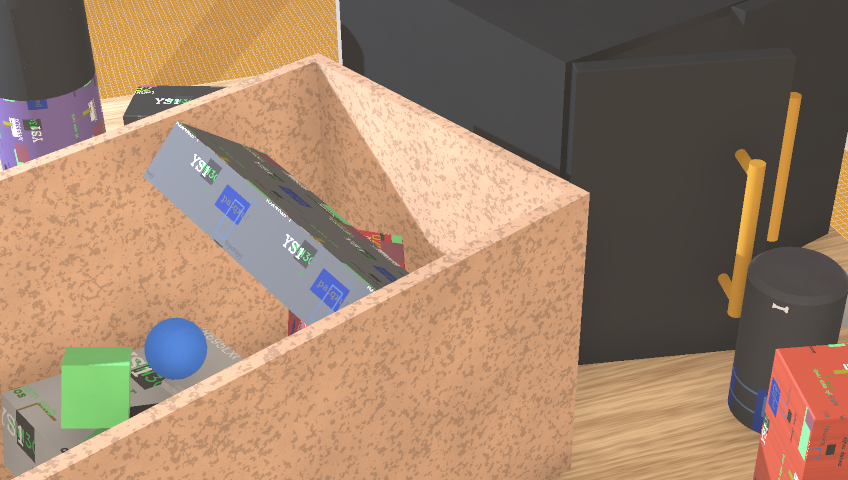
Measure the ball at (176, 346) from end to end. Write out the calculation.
Real span ≈ 3.9 cm
Endpoints: (176, 318), (176, 379)
Apparent span = 379 - 318 = 61 px
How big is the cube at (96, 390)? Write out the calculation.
Real span ≈ 5.0 cm
Endpoints: (96, 347), (96, 427)
Apparent span = 427 - 347 = 80 px
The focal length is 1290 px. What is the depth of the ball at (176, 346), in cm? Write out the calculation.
Depth = focal length × real span / apparent span = 1290 × 3.9 / 61 = 82.5 cm
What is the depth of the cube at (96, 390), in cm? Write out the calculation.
Depth = focal length × real span / apparent span = 1290 × 5.0 / 80 = 80.6 cm
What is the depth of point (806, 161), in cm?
103.8
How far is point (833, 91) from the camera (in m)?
1.016
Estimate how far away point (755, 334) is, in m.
0.865
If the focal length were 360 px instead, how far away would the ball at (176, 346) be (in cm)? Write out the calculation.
Depth = focal length × real span / apparent span = 360 × 3.9 / 61 = 23.0 cm
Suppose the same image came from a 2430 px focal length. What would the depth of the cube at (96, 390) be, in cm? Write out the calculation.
Depth = focal length × real span / apparent span = 2430 × 5.0 / 80 = 151.9 cm
